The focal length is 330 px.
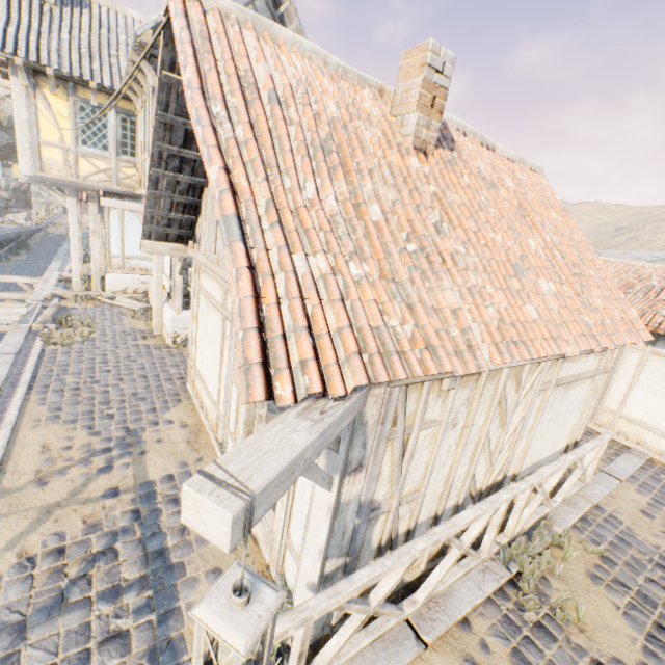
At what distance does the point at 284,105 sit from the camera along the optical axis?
3383 millimetres

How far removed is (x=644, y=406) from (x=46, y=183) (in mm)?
18519

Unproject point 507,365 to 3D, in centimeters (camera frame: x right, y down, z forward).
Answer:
(187, 35, 356)

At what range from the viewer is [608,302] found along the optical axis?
227 inches

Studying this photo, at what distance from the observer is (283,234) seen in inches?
97.3

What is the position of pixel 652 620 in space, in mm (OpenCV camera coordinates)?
(3979, 3591, 4141)

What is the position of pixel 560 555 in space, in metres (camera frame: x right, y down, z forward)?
(3.33, 3.26, 4.86)

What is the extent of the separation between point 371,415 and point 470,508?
221 cm

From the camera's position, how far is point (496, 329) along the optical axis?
3.42 metres

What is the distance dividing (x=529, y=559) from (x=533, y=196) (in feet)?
20.1

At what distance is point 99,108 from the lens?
10.6 m

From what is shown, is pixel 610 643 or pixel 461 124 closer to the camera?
pixel 610 643

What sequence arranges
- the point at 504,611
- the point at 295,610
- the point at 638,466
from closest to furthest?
the point at 295,610
the point at 504,611
the point at 638,466

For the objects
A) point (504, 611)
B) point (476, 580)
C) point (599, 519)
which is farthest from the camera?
point (599, 519)

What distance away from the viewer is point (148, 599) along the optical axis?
136 inches

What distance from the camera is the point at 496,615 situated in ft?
12.8

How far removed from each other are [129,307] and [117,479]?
860 cm

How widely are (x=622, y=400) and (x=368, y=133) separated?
9173 mm

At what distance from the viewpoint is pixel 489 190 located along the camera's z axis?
5309 millimetres

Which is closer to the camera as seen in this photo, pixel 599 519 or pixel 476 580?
pixel 476 580

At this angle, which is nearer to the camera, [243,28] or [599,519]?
[243,28]

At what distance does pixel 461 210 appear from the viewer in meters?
4.43

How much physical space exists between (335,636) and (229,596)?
2.29 m
